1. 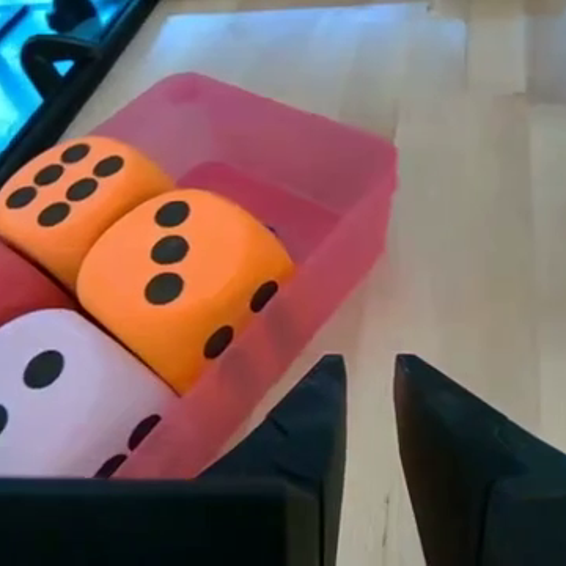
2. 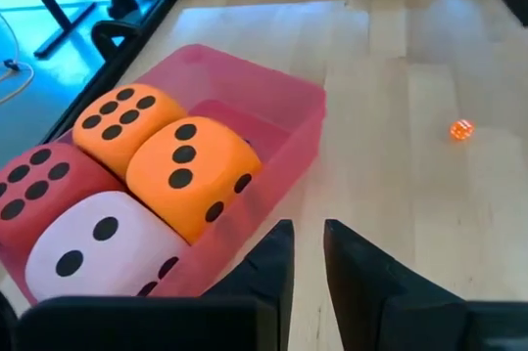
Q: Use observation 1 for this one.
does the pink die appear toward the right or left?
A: Left
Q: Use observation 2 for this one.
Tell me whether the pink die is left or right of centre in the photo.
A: Left
